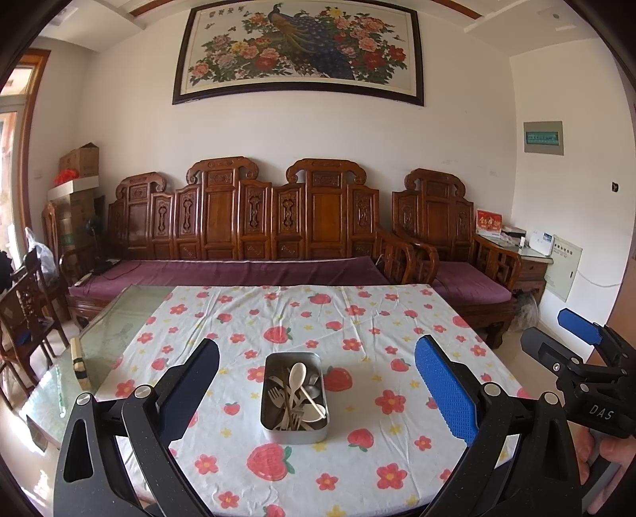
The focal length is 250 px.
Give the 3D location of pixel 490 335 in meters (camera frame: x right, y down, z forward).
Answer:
(1.127, 0.422, 1.267)

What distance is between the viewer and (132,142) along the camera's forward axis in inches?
50.63

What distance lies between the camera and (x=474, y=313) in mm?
1110

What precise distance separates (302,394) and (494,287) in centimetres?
130.7

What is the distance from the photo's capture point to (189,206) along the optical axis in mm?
1461

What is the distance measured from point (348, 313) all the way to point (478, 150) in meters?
1.737

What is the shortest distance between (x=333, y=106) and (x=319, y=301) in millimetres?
1288

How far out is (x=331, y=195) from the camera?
4.958 feet

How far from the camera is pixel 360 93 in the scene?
51.06 inches

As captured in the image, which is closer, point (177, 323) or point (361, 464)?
point (361, 464)

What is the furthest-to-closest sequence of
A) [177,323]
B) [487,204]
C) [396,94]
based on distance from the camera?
1. [487,204]
2. [396,94]
3. [177,323]

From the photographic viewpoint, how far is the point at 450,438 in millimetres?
346

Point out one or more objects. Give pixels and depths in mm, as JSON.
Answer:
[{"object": "white tablecloth", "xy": [358, 326], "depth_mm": 717}, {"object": "grey metal tin", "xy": [294, 432], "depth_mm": 340}]

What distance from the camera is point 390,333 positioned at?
0.686m

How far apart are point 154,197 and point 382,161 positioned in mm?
1632

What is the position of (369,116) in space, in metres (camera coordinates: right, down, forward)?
(0.350, -1.034, 1.377)

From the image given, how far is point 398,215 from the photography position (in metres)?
1.563

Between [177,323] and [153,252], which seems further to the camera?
[153,252]
